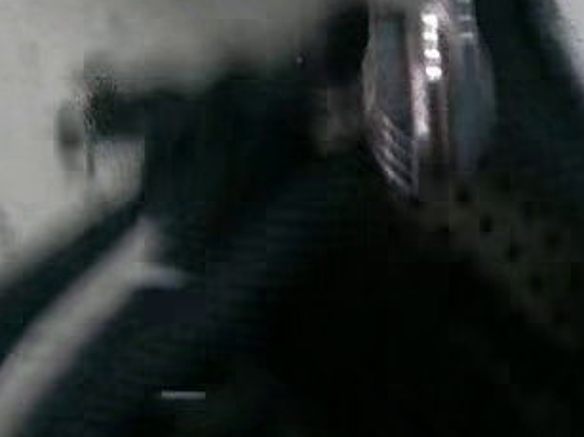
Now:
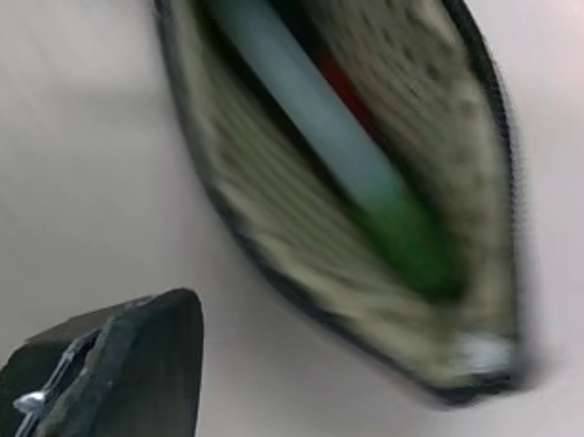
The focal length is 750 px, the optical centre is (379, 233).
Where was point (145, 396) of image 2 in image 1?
on the gripper
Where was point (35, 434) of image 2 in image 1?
on the gripper
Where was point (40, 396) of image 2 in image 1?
on the gripper
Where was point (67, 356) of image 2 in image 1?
on the gripper
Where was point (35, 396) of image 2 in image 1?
on the gripper
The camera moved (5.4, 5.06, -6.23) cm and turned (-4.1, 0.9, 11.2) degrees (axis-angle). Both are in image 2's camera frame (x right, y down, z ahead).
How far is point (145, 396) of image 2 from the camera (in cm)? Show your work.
In image 1: it moves with the camera, so can't triangulate
Estimated depth ~ 7.5 cm
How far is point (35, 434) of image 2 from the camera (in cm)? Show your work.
In image 1: it moves with the camera, so can't triangulate
Estimated depth ~ 6.1 cm
